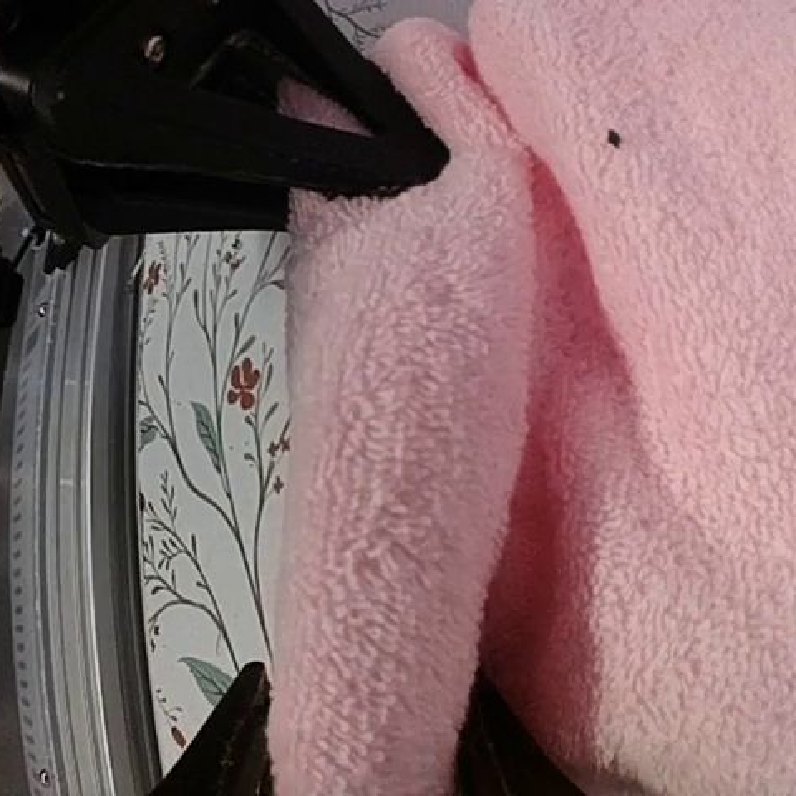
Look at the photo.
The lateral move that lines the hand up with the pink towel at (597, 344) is 4.1 cm to the right.
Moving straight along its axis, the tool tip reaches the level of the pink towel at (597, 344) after 2.3 cm.
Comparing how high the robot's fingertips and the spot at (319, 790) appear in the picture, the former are higher.
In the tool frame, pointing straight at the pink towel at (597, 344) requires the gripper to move up.
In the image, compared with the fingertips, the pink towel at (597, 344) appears higher.
